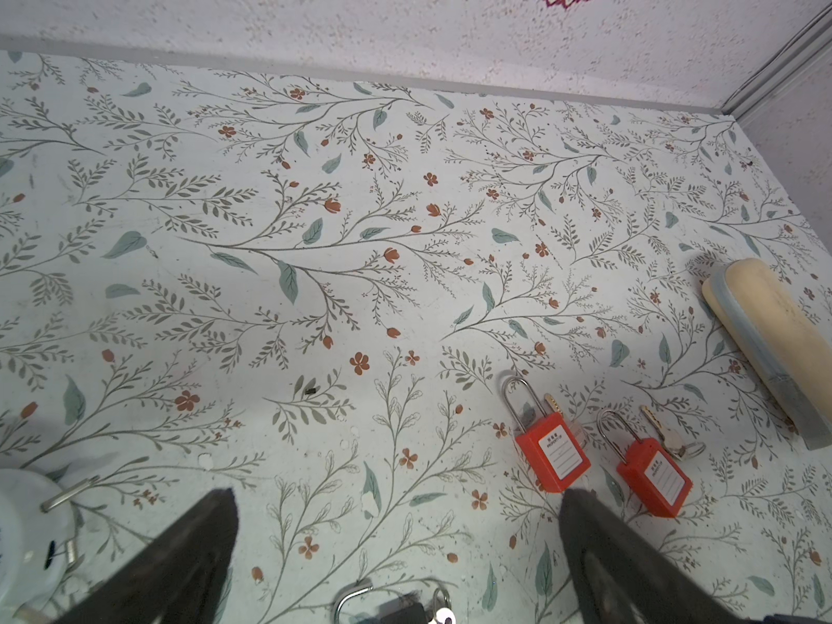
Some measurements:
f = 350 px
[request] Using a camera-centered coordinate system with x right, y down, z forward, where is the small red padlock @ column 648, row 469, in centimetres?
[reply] [20.9, 12.5, 29.0]
